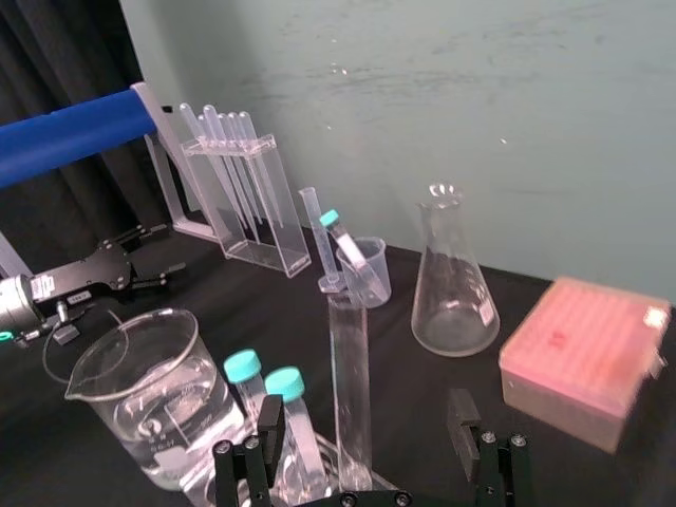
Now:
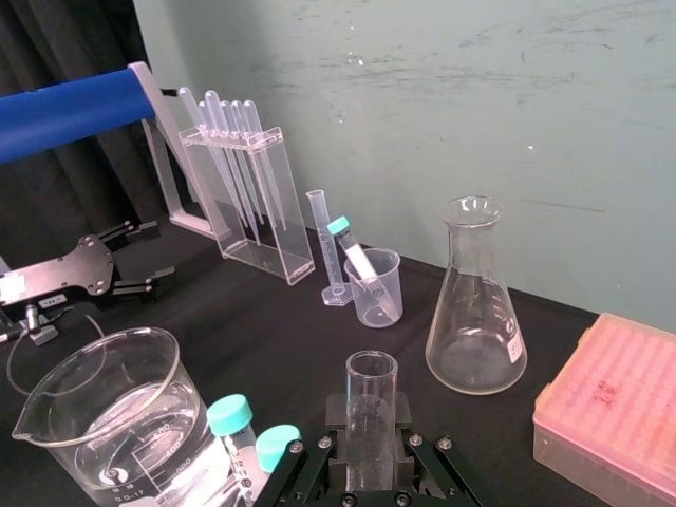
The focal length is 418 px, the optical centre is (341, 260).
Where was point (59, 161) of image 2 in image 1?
[64, 179]
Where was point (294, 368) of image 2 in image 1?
[296, 347]
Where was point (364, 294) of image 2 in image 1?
[356, 279]
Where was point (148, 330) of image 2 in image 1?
[170, 310]
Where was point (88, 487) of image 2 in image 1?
[127, 442]
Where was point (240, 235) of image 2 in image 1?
[240, 236]
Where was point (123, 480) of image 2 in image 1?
[157, 431]
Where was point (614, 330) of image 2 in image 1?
[567, 290]
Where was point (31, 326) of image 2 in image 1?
[62, 320]
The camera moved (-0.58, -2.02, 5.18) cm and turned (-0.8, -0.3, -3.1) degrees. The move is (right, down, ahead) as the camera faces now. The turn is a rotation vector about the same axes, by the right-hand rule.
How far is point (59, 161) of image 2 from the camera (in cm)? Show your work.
Same point in image 1: (64, 179)
Lens distortion: small
Without the rotation = (64, 179) rotated by (0.8, 0.3, 3.1) degrees = (71, 158)
Shift in x = 71 - 59 = 12 px
Pixels from centre = 71 - 341 = -270 px
Depth = (focal length * move right - pixels from centre * move ahead) / shift = (418 * (-0.58) - (-270) * 5.18) / 12 = (-242.44 - (-1398.6)) / 12 = 1156.16 / 12 = 96.3 cm
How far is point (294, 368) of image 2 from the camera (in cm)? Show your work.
Same point in image 1: (296, 347)
Lens distortion: small
Without the rotation = (296, 347) rotated by (0.8, 0.3, 3.1) degrees = (294, 338)
Shift in y = 338 - 368 = -30 px
Pixels from centre = 338 - 260 = 78 px
Depth = (focal length * move down - pixels from centre * move ahead) / shift = (418 * (-2.02) - 78 * 5.18) / (-30) = (-844.36 - 404.04) / (-30) = -1248.4 / (-30) = 41.6 cm
